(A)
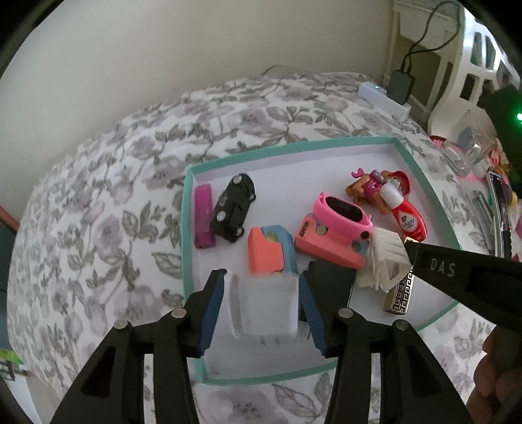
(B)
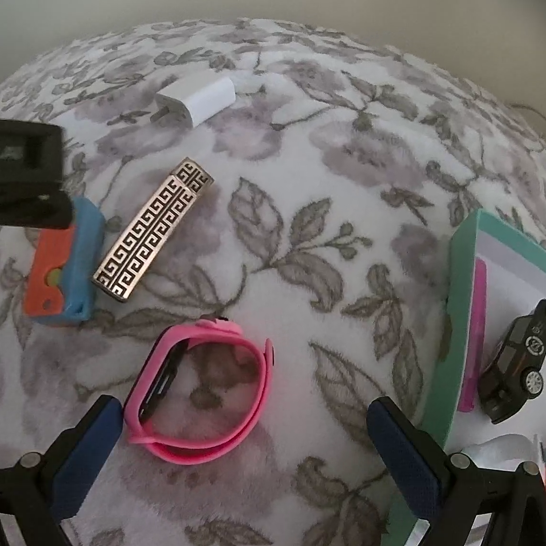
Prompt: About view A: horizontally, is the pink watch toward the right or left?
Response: right

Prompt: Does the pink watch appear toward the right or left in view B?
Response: left

